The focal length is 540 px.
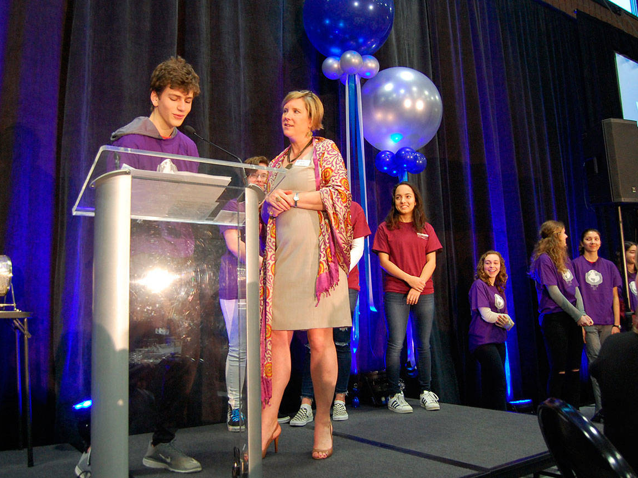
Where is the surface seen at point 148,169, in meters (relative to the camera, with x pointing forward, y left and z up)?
(1.31, 0.41, 0.17)

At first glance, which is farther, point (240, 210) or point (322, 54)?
point (322, 54)

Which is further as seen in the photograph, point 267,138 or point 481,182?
point 481,182

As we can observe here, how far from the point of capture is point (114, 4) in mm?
3147

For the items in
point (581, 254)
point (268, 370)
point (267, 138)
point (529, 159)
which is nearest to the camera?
point (268, 370)

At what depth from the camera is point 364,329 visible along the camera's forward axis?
12.8 feet

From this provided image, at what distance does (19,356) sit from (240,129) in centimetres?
188

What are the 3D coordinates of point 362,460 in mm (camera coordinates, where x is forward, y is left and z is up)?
(2003, -161, -830)

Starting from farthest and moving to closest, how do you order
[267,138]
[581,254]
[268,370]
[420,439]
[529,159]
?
[529,159]
[581,254]
[267,138]
[420,439]
[268,370]

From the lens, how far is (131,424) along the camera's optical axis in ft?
4.12

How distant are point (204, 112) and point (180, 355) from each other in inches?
88.3

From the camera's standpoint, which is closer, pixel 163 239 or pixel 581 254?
pixel 163 239

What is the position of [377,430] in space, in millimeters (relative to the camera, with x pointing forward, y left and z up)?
(2595, -281, -931)

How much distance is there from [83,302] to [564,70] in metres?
5.55

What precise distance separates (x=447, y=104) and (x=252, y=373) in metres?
3.94

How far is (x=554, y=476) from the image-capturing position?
2176mm

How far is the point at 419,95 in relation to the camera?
3.72 meters

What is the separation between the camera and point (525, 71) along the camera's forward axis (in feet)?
18.4

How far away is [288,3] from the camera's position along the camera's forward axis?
3927mm

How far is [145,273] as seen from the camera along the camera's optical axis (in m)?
1.31

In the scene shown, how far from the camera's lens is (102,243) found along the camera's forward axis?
130 centimetres

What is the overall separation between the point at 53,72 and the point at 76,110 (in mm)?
245

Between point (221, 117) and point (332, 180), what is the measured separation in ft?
5.39
